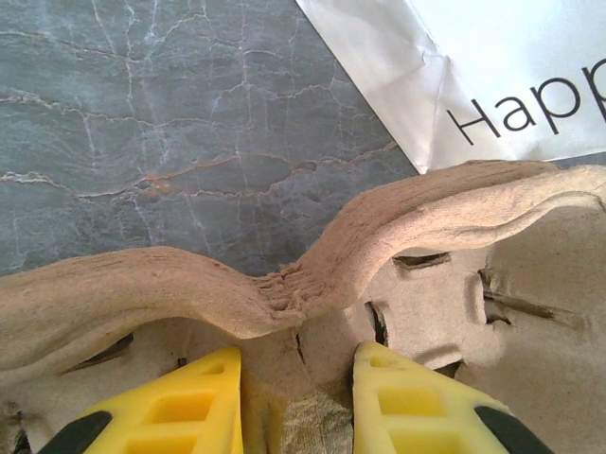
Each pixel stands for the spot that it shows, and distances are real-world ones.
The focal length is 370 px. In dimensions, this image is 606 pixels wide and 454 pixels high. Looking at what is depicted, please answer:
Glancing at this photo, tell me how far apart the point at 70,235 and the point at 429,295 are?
0.419 ft

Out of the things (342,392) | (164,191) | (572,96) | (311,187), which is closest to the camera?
(342,392)

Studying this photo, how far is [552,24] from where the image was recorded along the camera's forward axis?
107mm

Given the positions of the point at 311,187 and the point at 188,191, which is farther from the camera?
the point at 311,187

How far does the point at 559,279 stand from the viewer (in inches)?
4.93

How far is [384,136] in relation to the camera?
7.39 inches

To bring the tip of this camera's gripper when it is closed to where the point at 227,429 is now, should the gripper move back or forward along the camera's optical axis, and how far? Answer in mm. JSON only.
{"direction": "back", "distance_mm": 36}

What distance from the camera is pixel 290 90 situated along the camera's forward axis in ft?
0.55

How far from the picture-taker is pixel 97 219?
13.5 cm

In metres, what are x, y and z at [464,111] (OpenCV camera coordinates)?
(0.065, -0.046, 0.145)

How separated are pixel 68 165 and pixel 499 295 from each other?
164 mm

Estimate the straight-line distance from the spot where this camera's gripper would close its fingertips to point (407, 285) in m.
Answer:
0.05

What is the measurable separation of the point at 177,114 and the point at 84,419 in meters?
0.12

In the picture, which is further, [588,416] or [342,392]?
[588,416]

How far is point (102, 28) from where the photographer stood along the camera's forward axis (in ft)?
0.44

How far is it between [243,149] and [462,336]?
0.11 metres

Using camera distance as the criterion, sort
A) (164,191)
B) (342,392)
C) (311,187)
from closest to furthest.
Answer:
1. (342,392)
2. (164,191)
3. (311,187)

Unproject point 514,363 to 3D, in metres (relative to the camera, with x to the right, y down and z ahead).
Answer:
(0.084, 0.053, 0.143)

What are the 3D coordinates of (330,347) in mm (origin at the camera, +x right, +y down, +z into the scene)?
(7, 26, 81)

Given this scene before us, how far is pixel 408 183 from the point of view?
100 mm

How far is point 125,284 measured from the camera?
7.9 cm

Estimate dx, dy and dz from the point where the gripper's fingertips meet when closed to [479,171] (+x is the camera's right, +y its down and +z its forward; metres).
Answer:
(0.047, -0.050, 0.005)

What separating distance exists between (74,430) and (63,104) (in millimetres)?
115

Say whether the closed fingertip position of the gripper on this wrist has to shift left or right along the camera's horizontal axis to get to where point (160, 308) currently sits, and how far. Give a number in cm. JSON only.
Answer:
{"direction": "left", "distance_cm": 3.1}

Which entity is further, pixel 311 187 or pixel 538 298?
pixel 311 187

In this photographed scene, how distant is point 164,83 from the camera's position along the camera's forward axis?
0.14 metres

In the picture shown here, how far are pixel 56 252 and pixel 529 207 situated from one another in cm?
15.1
